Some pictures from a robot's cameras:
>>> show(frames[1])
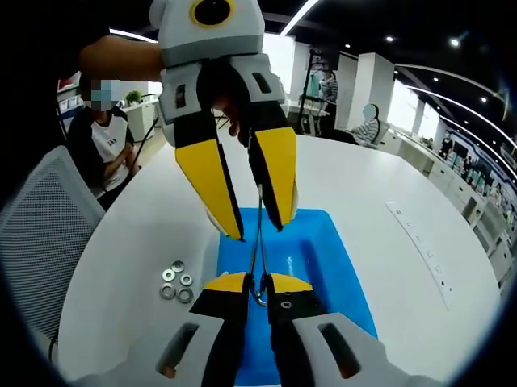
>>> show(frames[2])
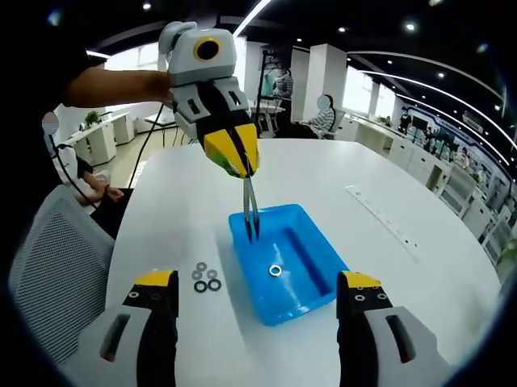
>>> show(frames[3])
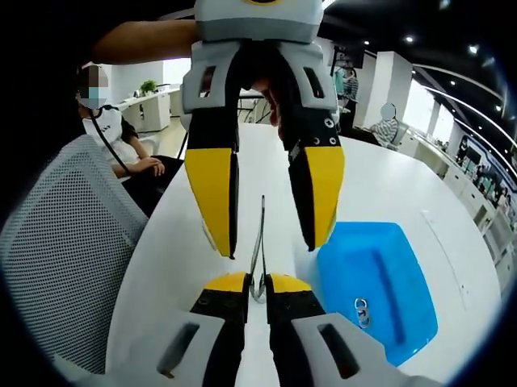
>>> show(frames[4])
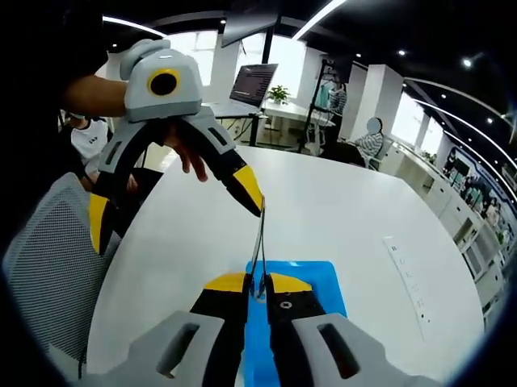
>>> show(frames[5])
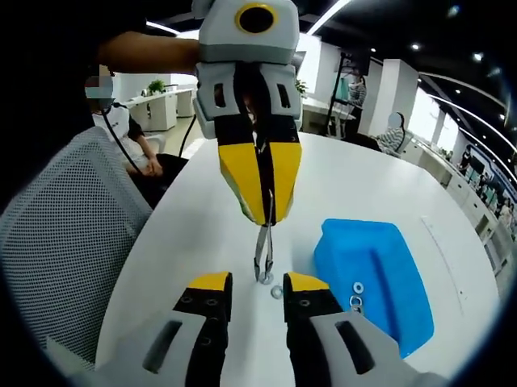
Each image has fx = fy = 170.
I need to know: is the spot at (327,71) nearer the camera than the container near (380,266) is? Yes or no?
no
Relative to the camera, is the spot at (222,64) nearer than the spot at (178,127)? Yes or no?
yes
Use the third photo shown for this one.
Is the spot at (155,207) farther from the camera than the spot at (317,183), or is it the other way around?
That's the spot at (155,207).
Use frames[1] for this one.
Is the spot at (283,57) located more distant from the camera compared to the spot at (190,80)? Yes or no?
yes
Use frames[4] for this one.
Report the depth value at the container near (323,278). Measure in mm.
I'd estimate 217 mm.
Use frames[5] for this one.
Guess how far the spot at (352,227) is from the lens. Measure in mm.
Roughly 179 mm from the viewpoint.
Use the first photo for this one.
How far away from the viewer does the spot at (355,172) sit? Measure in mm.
Looks like 432 mm.
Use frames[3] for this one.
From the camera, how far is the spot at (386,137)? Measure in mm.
The depth is 1559 mm.
